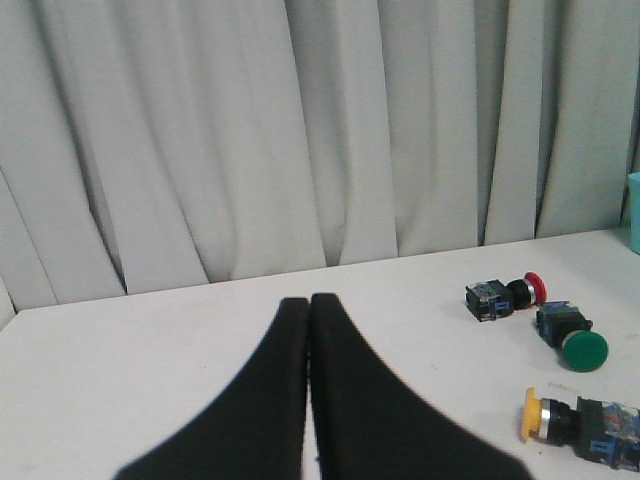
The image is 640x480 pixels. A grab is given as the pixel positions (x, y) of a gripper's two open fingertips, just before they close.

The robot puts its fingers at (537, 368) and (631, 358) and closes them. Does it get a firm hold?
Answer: Yes

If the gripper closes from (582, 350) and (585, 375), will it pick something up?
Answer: Yes

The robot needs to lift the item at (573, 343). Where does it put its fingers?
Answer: [[551, 367], [614, 356]]

